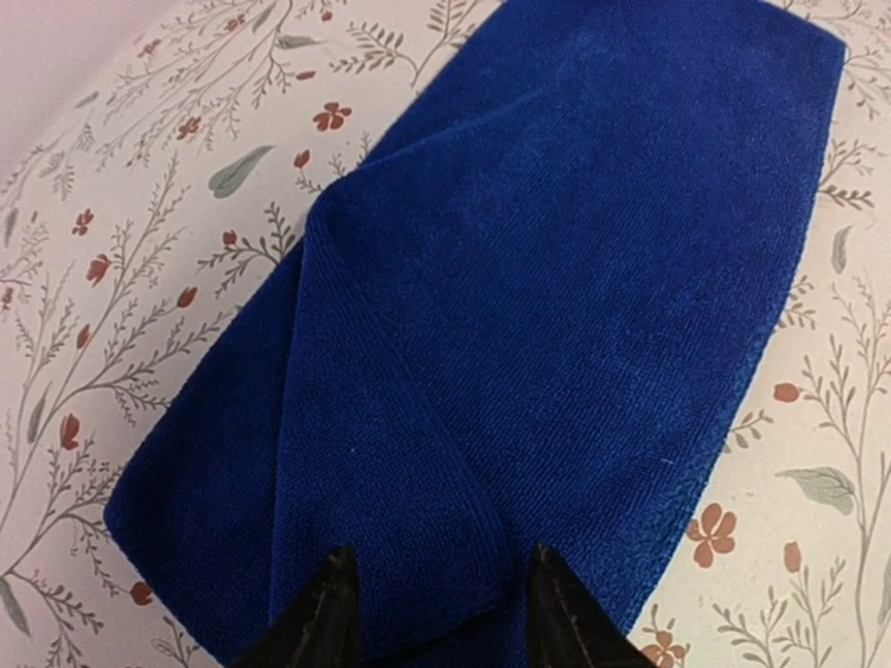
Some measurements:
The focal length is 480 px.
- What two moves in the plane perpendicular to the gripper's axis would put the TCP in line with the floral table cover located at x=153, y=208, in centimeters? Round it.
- left by 13 centimeters, up by 6 centimeters
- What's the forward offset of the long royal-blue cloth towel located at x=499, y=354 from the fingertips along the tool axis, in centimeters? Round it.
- approximately 5 centimeters
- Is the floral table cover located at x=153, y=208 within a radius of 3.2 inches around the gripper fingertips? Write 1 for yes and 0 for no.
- 0
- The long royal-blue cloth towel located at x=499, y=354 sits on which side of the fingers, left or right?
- right
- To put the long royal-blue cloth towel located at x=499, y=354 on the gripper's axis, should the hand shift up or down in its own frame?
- up
